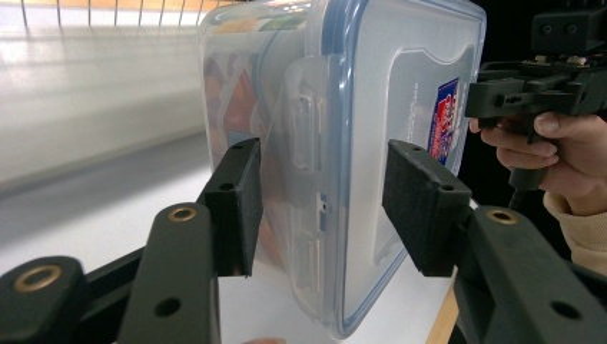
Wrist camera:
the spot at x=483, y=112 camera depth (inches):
8.2
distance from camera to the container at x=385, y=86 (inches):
4.9
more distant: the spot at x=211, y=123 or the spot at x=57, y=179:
spot at x=57, y=179
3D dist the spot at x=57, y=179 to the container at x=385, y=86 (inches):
9.5
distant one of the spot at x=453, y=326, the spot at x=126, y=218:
spot at x=453, y=326
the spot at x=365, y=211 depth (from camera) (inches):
5.0
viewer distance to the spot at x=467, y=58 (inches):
8.4
